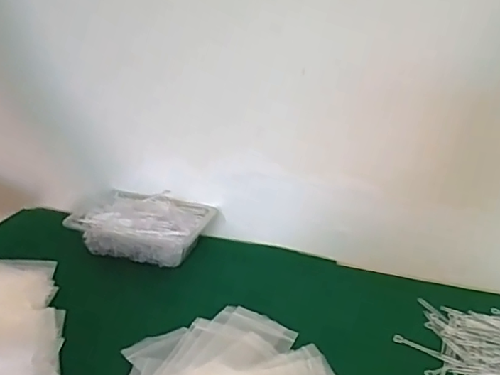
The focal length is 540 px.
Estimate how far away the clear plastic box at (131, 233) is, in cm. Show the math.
Opposite edges: (67, 216), (197, 239)
True span ≈ 19.2 cm
Apparent span = √((197 - 67)² + (239 - 216)²) = 132 px
Distance = focal length × true span / apparent span = 540 × 19.2 / 132 = 78.5 cm
